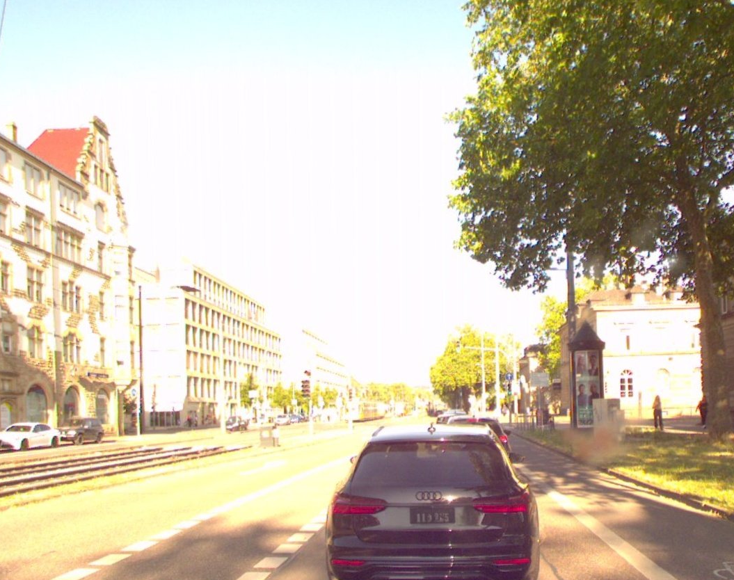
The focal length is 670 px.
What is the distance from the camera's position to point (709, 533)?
7.45 meters

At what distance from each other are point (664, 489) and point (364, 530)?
8327mm

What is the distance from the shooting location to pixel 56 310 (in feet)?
160

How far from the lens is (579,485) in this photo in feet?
42.9

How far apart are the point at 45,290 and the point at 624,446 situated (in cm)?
4022

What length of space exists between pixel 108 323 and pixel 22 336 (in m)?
11.0

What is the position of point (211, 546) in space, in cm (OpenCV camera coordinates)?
(-177, 295, 762)

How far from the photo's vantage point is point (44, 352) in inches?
1842

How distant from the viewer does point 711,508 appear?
9.15m

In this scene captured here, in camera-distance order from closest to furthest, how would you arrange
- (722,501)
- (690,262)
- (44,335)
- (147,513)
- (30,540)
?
1. (30,540)
2. (722,501)
3. (147,513)
4. (690,262)
5. (44,335)

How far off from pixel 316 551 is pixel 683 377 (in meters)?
61.0

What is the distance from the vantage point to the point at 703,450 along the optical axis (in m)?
17.3

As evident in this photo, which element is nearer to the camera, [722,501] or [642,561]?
[642,561]

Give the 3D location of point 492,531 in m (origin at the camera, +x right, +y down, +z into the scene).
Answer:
(1.00, 1.86, 4.97)

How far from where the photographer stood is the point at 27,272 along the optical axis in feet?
153

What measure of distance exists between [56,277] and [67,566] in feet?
151

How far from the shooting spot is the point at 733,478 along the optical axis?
37.2 feet

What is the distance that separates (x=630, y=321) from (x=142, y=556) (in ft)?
200

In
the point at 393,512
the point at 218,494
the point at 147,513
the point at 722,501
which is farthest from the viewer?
the point at 218,494

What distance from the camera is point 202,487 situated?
1407 cm

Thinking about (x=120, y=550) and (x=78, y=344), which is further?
(x=78, y=344)

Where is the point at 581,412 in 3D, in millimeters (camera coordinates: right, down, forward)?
(9713, 5437, 28874)

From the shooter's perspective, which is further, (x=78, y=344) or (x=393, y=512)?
(x=78, y=344)
